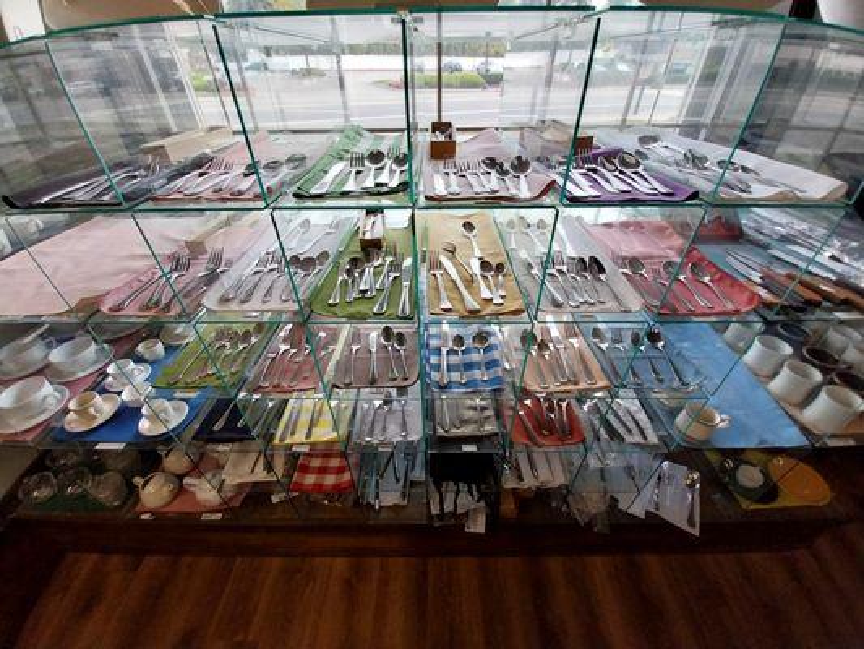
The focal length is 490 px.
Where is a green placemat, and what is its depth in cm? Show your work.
Location: (209, 354)
Edges: (153, 383), (271, 331)
Size in the image = √((271 - 153)² + (383 - 331)²) = 129 px
Real size ≈ 34.4 cm
Depth = focal length · real size / size in the image = 490 · 34.4 / 129 = 130.7 cm
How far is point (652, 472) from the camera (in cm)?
156.6
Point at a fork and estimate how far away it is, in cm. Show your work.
Location: (388, 286)
Edges: (376, 313), (401, 253)
Size in the image = √((401 - 376)² + (313 - 253)²) = 65 px
Real size ≈ 14.4 cm
Depth = focal length · real size / size in the image = 490 · 14.4 / 65 = 108.6 cm
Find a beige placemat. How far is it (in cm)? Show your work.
Location: (464, 250)
Edges: (441, 213), (498, 313)
Size in the image = √((498 - 441)² + (313 - 213)²) = 115 px
Real size ≈ 29.6 cm
Depth = focal length · real size / size in the image = 490 · 29.6 / 115 = 126.1 cm
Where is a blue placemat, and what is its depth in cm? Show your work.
Location: (125, 427)
Edges: (54, 440), (203, 404)
Size in the image = √((203 - 54)² + (440 - 404)²) = 153 px
Real size ≈ 44.0 cm
Depth = focal length · real size / size in the image = 490 · 44.0 / 153 = 140.9 cm
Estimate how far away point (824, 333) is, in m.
1.424
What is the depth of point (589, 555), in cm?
159.0
